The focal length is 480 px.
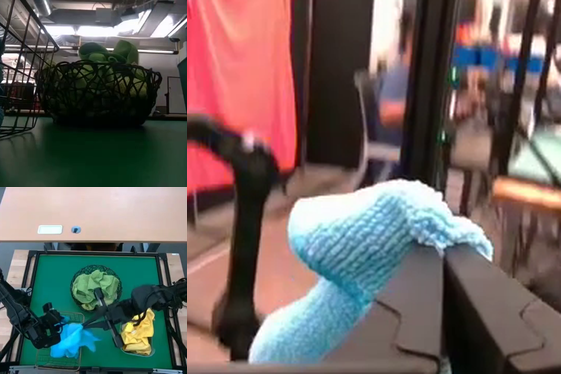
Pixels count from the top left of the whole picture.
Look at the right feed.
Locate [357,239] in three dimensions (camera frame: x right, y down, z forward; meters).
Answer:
(-0.004, 0.012, 0.113)

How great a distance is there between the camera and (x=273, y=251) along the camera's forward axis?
3.093 metres

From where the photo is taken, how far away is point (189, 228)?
335.6cm

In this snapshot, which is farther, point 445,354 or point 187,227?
point 187,227

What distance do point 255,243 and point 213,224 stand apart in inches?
114.91

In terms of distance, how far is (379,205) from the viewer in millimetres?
114

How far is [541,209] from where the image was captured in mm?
1900

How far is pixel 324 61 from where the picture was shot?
4.024 meters

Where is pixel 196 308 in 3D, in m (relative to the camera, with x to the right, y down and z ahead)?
(-0.905, 0.622, 2.451)

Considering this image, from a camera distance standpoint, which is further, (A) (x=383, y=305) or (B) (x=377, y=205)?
(B) (x=377, y=205)

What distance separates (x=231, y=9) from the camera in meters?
3.011

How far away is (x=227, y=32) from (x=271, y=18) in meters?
0.519

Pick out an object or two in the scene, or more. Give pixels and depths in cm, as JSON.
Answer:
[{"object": "blue towel", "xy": [361, 264], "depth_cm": 11.3}]

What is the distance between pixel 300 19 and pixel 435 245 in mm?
4015

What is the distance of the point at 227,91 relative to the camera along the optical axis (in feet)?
10.136

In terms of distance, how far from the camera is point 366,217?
0.374 ft
